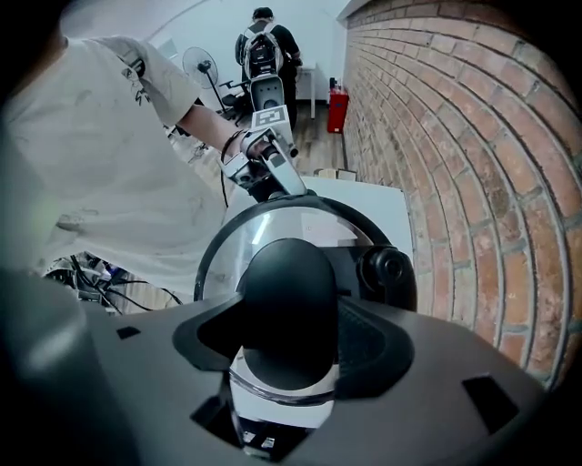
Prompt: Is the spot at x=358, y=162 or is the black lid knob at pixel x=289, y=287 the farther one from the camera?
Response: the spot at x=358, y=162

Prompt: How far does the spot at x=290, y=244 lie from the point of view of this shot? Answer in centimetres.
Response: 10.2 centimetres

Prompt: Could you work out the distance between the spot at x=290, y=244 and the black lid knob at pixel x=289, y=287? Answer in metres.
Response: 0.031 metres

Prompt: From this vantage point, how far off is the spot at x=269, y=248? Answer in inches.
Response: 4.0 inches

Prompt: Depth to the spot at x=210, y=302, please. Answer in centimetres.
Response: 7.8 centimetres

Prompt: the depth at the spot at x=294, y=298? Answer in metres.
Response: 0.091 metres

